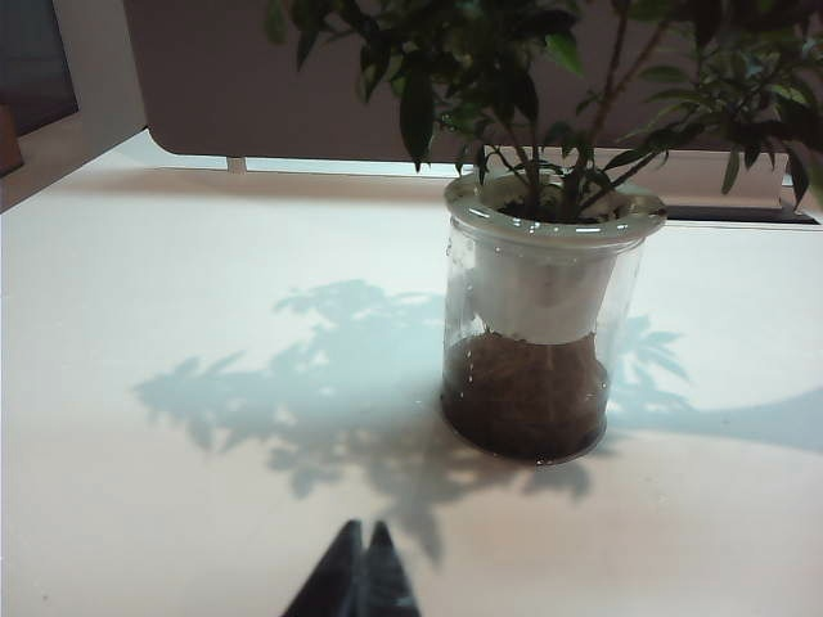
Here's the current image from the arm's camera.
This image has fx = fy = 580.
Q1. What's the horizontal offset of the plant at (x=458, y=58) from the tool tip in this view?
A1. 2.0 centimeters right

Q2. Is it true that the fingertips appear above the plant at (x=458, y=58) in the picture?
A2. no

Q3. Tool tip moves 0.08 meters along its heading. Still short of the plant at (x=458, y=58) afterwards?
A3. yes

